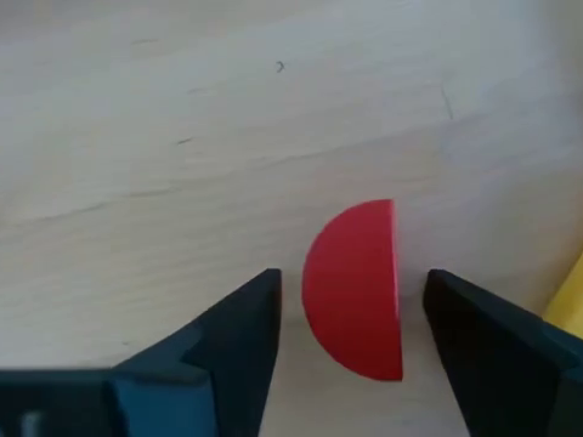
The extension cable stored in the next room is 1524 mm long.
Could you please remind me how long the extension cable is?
1524 mm
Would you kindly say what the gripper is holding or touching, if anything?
The gripper doesn't appear to be holding anything, as there are gaps between its fingers and the piece between them.
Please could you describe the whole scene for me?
A red half-disc piece lies on a pale, wood-like surface with a few small dark marks. Dark gripper fingers reach in from the bottom on either side of it. Part of something yellow shows at the right edge.
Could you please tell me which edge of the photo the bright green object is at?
It's yellow, at the right edge.
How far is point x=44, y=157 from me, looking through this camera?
124 millimetres
